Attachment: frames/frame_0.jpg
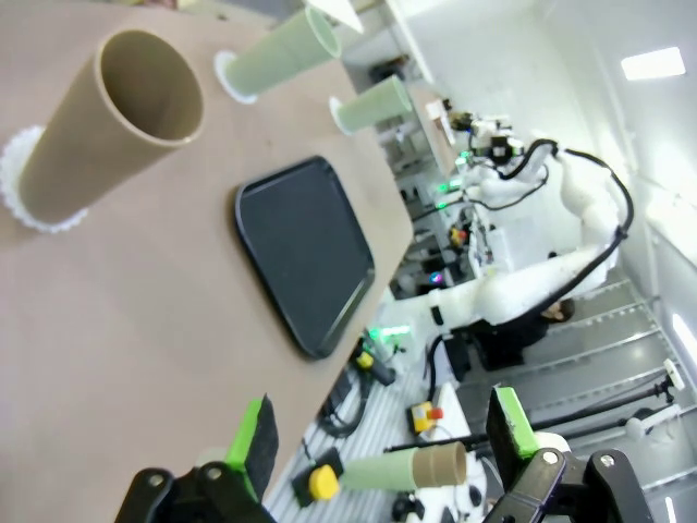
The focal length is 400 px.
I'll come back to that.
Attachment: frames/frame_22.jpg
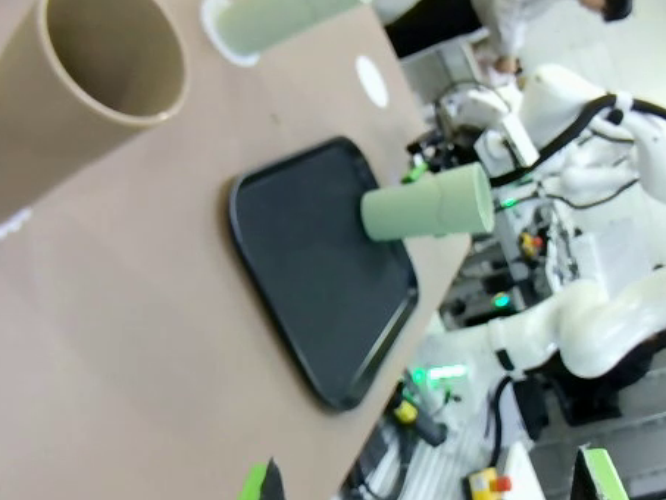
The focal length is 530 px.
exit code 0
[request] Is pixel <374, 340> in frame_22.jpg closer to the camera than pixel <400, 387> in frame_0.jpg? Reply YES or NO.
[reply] YES.
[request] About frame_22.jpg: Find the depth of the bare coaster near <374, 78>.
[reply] 94 centimetres.
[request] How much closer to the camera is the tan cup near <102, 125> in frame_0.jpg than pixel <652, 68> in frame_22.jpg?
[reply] 394 centimetres.
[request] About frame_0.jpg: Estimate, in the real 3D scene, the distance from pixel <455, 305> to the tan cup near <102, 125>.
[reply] 96 centimetres.
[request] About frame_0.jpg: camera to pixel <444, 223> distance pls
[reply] 237 centimetres.
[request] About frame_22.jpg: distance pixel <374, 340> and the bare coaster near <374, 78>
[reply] 52 centimetres.
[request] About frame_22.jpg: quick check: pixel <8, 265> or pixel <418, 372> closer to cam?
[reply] Pixel <8, 265>.
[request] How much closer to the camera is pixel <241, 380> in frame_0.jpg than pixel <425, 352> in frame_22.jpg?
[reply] 65 centimetres.
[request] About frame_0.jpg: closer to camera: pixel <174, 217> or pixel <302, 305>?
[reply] Pixel <174, 217>.
